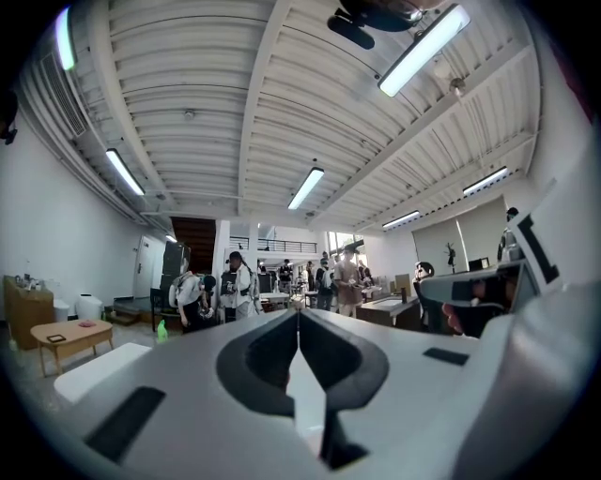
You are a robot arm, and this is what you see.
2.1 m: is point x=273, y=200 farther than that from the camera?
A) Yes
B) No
A
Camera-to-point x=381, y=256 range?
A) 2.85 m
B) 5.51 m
B
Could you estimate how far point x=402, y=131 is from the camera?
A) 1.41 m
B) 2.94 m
A
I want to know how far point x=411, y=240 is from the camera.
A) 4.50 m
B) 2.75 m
A
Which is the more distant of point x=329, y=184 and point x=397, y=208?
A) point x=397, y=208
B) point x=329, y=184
A
